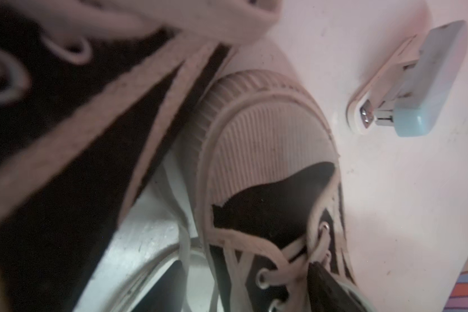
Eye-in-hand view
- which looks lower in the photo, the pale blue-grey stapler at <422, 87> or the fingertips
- the fingertips
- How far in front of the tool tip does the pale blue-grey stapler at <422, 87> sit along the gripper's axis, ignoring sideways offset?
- 6.8 centimeters
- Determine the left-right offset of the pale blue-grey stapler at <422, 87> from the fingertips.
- 11.7 centimeters right
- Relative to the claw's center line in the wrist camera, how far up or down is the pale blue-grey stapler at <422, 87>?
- 7.6 centimeters up
